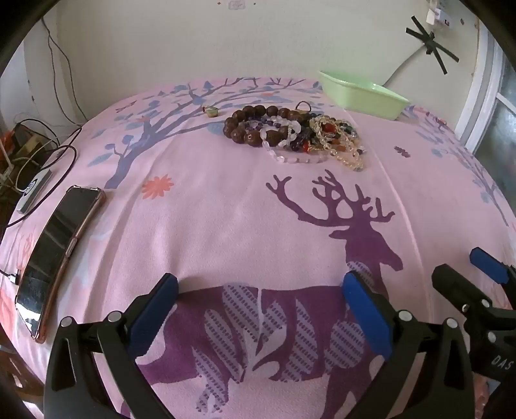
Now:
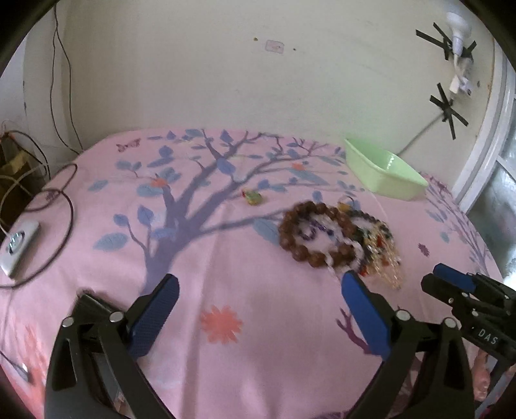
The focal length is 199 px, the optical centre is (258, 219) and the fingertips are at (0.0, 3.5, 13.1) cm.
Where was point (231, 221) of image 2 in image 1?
[189, 127]
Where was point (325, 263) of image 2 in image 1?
[260, 139]
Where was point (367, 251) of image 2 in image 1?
[310, 130]
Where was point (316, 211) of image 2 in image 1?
[268, 113]
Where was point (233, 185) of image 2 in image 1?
[200, 109]
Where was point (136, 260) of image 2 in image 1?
[113, 162]
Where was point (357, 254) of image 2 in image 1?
[293, 129]
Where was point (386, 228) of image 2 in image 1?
[348, 126]
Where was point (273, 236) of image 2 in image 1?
[220, 131]
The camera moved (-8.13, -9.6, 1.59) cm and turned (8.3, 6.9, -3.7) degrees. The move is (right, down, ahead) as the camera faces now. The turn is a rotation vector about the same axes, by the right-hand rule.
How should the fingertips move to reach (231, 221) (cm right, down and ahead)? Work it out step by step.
In image 1: (189, 127)
Lens distortion: too large to triangulate
Estimated depth ≈ 21.8 cm
Right of the camera = (x − centre x) × depth ÷ focal length = (231 − 258) × 21.8 ÷ 199 = -3.0 cm
Down from the camera = (y − centre y) × depth ÷ focal length = (221 − 219) × 21.8 ÷ 199 = 0.2 cm
From the fingertips = (right, down, depth) − fingertips = (-3.0, 0.2, 21.8) − (0.0, 3.5, 13.1) = (-3.0, -3.3, 8.7) cm
Is that point where the fingertips would close? no
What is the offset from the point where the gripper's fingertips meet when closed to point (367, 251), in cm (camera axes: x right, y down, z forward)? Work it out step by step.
In image 1: (310, 130)
Lens distortion: too large to triangulate
Estimated depth ≈ 19.0 cm
Right of the camera ≈ 11.8 cm
Down from the camera ≈ 3.4 cm
From the fingertips = (right, down, depth) − fingertips = (11.8, 3.4, 19.0) − (0.0, 3.5, 13.1) = (11.8, -0.1, 5.9) cm
Is that point where the fingertips would close? no
